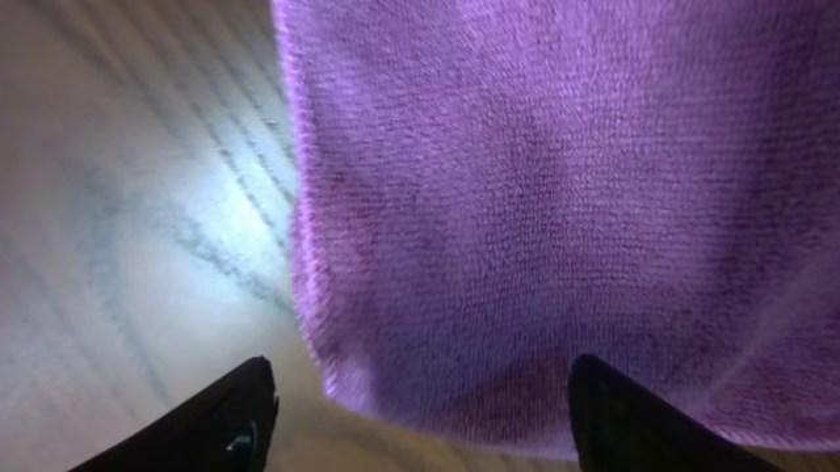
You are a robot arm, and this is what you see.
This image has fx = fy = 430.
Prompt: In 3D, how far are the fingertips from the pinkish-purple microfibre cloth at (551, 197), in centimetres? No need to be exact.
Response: Around 6 cm

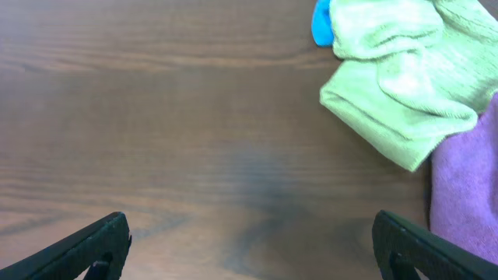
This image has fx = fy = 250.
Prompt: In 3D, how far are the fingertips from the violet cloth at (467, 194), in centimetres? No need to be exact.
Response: Around 20 cm

